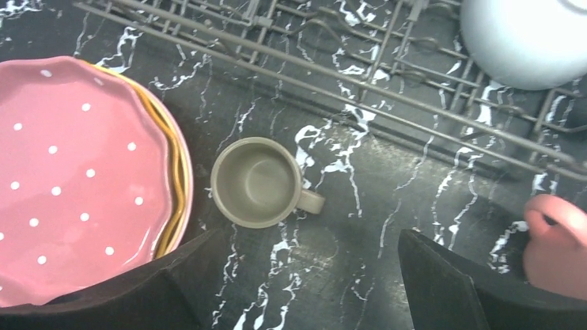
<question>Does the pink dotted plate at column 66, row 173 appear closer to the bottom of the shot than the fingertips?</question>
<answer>no</answer>
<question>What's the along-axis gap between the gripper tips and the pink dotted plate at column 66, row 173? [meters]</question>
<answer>0.10 m</answer>
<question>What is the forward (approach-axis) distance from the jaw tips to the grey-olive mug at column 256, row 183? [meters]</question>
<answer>0.11 m</answer>
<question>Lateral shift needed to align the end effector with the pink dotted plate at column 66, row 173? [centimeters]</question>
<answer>19 cm left</answer>
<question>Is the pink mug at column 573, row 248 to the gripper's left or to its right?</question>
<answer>right</answer>
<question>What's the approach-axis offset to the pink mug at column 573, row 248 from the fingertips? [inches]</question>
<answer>1 in</answer>
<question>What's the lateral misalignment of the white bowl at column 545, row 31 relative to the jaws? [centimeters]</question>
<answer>16 cm right</answer>
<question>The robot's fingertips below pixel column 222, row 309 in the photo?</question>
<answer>no</answer>
